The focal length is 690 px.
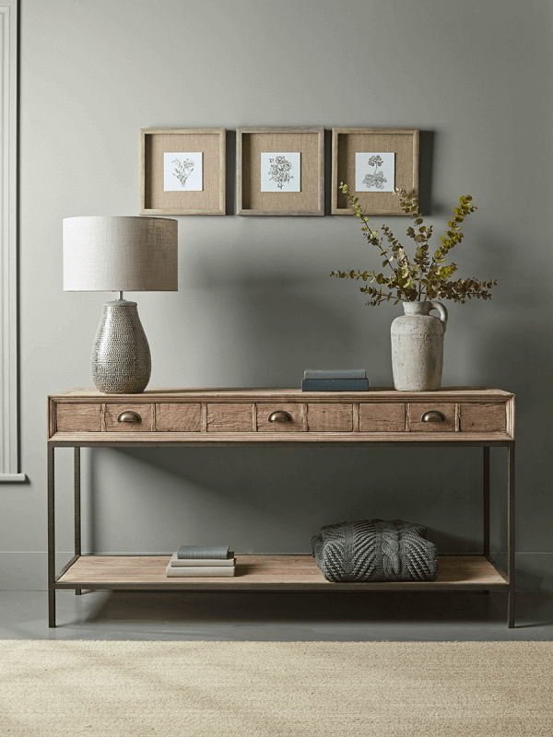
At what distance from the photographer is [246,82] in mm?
2816

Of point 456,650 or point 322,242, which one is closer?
point 456,650

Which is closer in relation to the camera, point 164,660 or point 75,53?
point 164,660

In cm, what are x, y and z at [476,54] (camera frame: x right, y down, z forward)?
(82, -128, 281)

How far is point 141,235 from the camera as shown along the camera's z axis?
2.39m

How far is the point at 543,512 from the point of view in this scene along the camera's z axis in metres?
2.87

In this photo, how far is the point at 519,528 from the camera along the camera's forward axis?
9.44 feet

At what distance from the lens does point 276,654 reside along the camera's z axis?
219cm

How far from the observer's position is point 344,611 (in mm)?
2607

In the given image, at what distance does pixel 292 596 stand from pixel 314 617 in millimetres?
258

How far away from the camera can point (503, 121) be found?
282 cm

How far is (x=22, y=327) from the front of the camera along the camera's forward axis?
2.87m

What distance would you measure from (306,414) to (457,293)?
2.35 feet

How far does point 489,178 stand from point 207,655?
2.12 m

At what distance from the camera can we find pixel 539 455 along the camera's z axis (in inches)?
113

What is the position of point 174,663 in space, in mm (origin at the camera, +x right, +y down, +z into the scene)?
(-316, 917, 2129)

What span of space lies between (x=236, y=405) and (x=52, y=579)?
89cm

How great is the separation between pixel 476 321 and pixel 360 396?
30.8 inches

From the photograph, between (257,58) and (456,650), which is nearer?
(456,650)

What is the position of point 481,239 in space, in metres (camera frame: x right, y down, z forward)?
(0.85, -0.54, 2.84)

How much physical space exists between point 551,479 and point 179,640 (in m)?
1.65
